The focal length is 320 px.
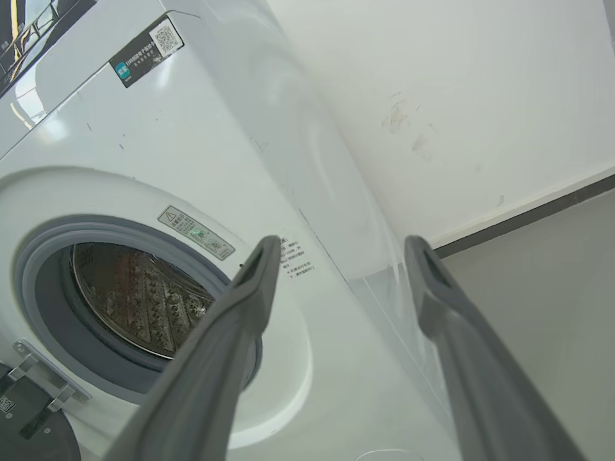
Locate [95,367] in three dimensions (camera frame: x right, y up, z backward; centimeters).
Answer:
(-33.2, -21.5, -52.1)

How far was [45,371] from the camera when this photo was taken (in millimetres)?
519

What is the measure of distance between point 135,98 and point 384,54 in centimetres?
67.2

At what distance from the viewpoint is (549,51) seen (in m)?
0.69

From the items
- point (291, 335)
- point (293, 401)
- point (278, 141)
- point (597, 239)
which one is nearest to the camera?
point (278, 141)

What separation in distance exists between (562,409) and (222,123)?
0.66 metres

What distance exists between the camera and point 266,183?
295 mm

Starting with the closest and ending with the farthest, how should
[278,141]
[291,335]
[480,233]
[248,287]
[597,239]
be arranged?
1. [248,287]
2. [278,141]
3. [291,335]
4. [597,239]
5. [480,233]

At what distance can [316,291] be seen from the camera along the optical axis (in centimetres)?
34.6

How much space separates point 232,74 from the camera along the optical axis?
0.30 meters

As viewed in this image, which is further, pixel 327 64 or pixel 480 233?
pixel 480 233

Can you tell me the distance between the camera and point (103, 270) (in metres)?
0.64

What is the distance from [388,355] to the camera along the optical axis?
0.38m

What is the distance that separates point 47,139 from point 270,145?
0.21 metres

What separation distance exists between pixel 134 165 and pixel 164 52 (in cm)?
10.5

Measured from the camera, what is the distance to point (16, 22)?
27.3 centimetres

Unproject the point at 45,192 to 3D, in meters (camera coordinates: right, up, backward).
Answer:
(-0.280, 0.041, -0.359)

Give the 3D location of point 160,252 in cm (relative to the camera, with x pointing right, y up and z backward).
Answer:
(-16.4, -2.4, -37.1)

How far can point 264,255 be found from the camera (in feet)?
0.34

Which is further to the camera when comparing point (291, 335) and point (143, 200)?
point (291, 335)

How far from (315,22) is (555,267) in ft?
2.74

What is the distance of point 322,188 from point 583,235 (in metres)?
0.76

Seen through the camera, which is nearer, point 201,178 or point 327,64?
point 201,178
